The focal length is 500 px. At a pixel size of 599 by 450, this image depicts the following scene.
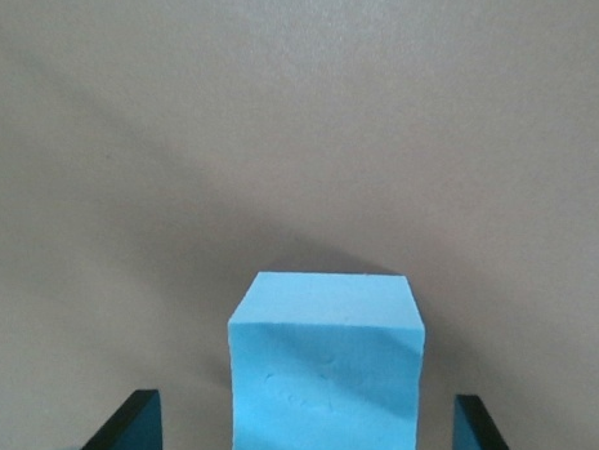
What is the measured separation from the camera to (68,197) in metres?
0.21

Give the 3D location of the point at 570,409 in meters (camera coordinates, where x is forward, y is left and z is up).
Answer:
(0.211, -0.120, -0.082)

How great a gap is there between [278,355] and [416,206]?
0.280 ft

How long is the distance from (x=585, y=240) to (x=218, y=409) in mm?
175

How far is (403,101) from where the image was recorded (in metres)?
0.19

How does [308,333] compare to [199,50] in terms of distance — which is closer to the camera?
[308,333]

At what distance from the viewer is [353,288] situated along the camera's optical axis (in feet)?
0.63

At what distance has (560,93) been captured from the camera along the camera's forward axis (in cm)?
18.8

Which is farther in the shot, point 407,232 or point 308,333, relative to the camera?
point 407,232

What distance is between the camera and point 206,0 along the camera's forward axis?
195 mm

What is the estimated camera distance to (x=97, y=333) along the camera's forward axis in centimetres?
22.4

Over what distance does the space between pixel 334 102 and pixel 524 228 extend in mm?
94

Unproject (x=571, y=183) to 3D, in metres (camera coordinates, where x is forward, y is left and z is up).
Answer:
(0.193, -0.111, 0.017)

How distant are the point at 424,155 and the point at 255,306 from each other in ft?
0.29

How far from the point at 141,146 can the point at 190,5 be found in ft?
0.19

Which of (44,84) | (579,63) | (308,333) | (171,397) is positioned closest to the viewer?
(308,333)

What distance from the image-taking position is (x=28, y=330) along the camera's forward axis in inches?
8.93

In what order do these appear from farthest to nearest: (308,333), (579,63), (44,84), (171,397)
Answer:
1. (171,397)
2. (44,84)
3. (579,63)
4. (308,333)

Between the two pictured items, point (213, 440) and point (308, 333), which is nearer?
point (308, 333)

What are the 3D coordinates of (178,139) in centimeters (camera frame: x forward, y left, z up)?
(20.6, 4.8, 3.4)

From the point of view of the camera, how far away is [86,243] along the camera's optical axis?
0.22m

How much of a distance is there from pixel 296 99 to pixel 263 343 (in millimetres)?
96

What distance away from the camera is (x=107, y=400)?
230 mm
